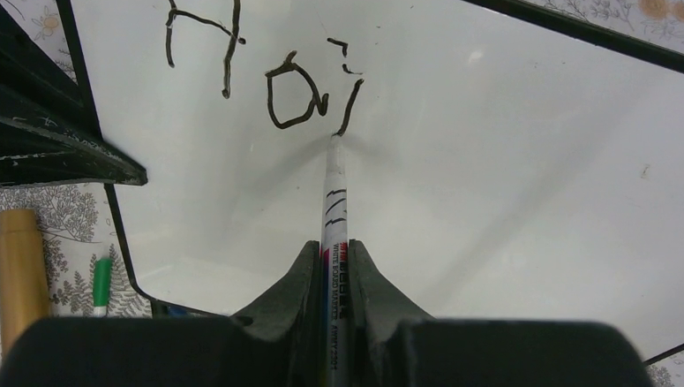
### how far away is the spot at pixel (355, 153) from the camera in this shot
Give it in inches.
Roughly 8.2 in

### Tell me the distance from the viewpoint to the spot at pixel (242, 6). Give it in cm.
Roughly 16.6 cm

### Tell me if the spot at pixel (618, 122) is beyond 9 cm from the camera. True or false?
True

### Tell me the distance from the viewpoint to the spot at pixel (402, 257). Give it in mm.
Roughly 253 mm

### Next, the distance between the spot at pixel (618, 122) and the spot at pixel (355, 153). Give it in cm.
Roughly 13.1 cm

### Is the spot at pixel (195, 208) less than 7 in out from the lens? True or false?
False

